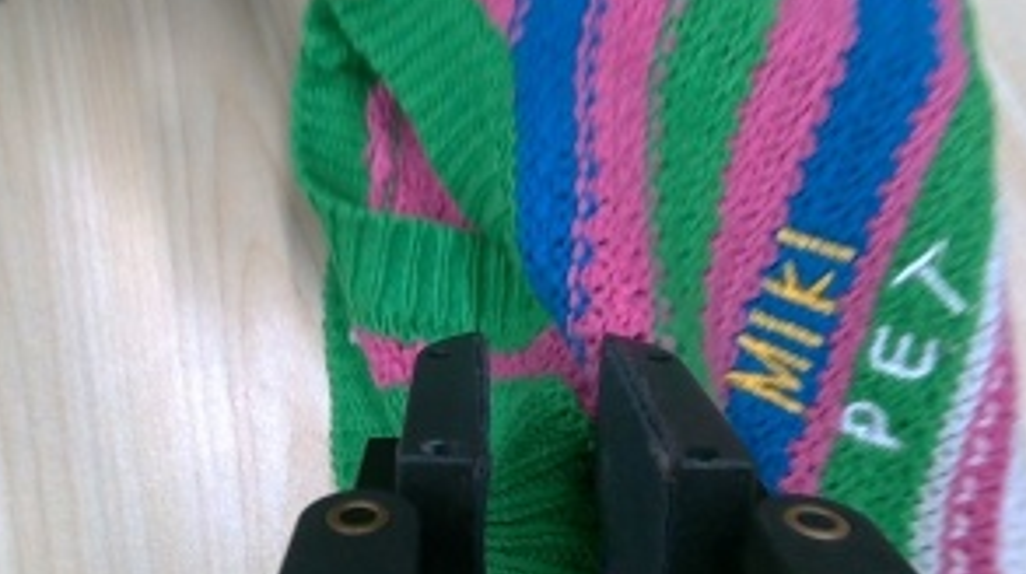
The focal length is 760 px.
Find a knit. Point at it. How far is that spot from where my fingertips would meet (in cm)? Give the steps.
Where the fingertips would meet: pixel (524, 383), depth ≈ 11.2 cm
Knit: pixel (642, 127), depth ≈ 11.7 cm
Forward = object depth - fingertip depth = 11.7 - 11.2 = 0.5 cm
Right of the fingertips ≈ 1.8 cm
Down from the fingertips ≈ -3.9 cm
Straight-line distance = √(forward² + right² + down²) = √(0.5² + 1.8² + (-3.9)²) = 4.3 cm
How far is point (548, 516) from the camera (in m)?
0.100
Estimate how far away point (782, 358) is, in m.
0.114
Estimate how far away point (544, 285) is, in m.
0.106
